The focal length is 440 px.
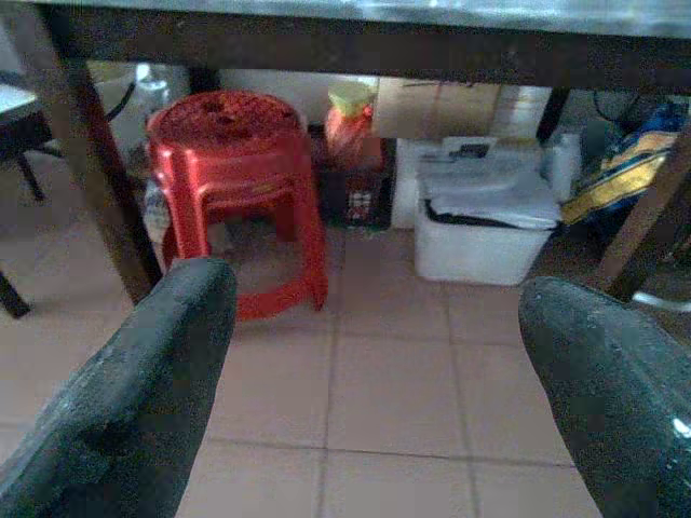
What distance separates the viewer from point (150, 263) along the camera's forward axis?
921 millimetres

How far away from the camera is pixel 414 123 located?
3.566 feet

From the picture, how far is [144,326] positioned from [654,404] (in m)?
0.076

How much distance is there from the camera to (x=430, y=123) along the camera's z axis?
3.551 ft

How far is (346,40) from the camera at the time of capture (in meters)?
0.540

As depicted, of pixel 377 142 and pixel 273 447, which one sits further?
pixel 377 142

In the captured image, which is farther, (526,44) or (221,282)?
(526,44)

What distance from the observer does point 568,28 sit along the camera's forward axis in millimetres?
500

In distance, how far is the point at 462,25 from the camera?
50.4 centimetres

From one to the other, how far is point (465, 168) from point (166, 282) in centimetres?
104.6

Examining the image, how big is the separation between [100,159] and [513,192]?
0.840 metres

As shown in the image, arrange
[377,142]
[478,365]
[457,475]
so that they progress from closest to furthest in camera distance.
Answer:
[457,475]
[478,365]
[377,142]

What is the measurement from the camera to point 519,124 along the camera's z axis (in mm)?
1115

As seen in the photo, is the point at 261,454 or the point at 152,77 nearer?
the point at 261,454

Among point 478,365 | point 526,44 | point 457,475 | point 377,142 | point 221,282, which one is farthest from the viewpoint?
point 377,142

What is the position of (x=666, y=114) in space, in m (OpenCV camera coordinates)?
(0.711, -0.323, 0.982)

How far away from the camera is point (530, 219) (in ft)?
3.168

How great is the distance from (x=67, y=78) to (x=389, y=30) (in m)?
0.452

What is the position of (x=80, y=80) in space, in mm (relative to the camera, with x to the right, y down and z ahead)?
(-396, -260, 633)

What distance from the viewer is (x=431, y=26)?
51.7cm

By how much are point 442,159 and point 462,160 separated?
0.050m

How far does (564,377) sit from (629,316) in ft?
0.054

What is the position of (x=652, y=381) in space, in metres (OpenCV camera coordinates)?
(0.043, 0.018, 0.062)
